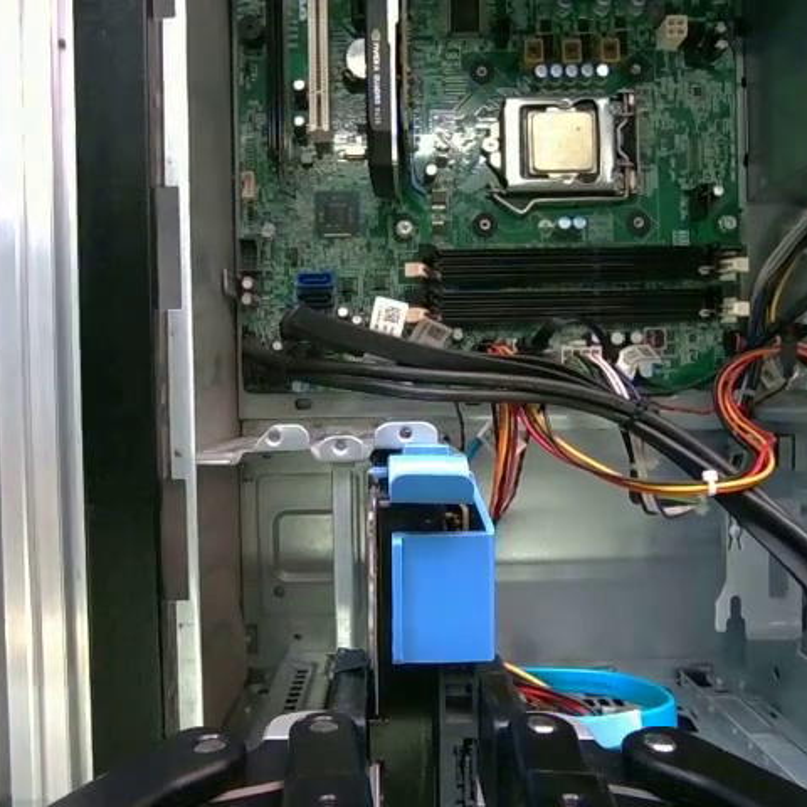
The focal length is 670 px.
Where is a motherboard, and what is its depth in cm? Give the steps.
Position in the image: (471, 172)
Opposite edges: (239, 193), (738, 193)
Apparent size = 738 - 239 = 499 px
Physical size: about 24.3 cm
Depth = focal length * physical size / apparent size = 670 * 24.3 / 499 = 32.6 cm
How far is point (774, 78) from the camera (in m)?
0.307
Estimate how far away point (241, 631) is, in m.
0.321
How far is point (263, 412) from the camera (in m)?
0.330
